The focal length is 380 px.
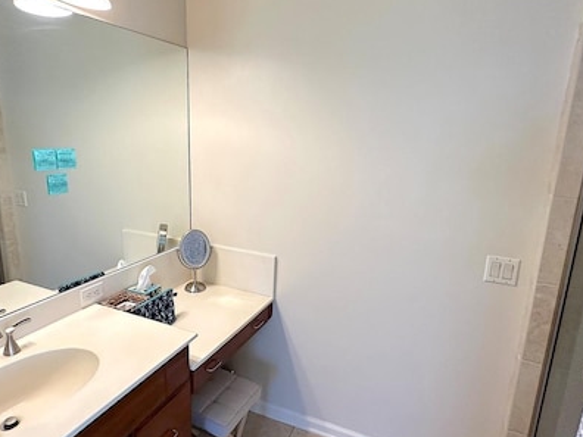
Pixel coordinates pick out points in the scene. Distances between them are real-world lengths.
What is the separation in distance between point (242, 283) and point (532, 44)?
158cm

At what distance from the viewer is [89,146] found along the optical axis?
5.06 ft

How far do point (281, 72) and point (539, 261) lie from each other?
1.27 metres

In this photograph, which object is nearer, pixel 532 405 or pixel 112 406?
pixel 112 406

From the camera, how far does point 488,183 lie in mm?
1486

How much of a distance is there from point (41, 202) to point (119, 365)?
711mm

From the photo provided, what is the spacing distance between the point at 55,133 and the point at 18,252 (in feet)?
1.52

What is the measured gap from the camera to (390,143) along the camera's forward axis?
5.19ft

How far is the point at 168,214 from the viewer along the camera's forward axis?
1.93 m

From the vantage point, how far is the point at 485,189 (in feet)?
4.90

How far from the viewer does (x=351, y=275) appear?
5.80ft

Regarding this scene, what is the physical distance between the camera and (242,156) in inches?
72.6

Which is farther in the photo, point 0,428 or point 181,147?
point 181,147

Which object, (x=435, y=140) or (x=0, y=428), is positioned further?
(x=435, y=140)

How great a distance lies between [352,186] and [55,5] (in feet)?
4.29

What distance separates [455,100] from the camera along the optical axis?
147cm

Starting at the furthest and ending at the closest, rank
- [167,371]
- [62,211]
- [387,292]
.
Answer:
[387,292], [62,211], [167,371]

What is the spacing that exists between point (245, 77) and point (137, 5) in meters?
0.53

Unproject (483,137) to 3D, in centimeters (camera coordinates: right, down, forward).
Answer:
(71, -30, 146)

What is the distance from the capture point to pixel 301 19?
161 centimetres

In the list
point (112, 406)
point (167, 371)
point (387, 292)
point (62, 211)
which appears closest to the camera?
point (112, 406)

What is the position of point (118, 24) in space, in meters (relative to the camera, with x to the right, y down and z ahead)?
(-0.71, -0.79, 1.50)

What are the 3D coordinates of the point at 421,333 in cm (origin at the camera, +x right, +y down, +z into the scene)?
(57, 51, 170)
